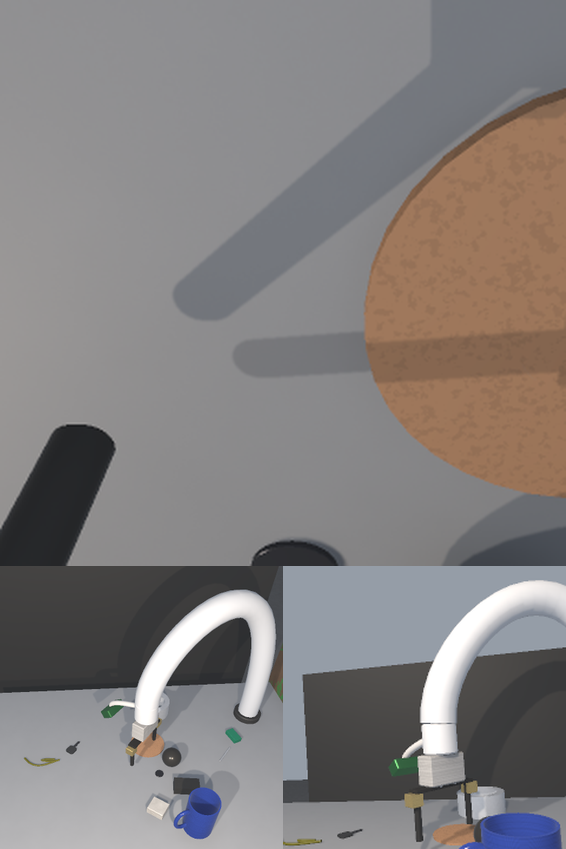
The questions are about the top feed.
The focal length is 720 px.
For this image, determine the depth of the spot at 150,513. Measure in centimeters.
About 19.4 centimeters

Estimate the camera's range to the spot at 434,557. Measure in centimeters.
About 19.2 centimeters

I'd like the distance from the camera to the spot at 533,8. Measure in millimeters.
About 108 millimeters

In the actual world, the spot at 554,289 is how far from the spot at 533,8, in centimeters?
About 5.2 centimeters

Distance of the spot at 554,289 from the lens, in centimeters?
About 13.3 centimeters

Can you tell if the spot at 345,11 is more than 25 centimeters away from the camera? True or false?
False

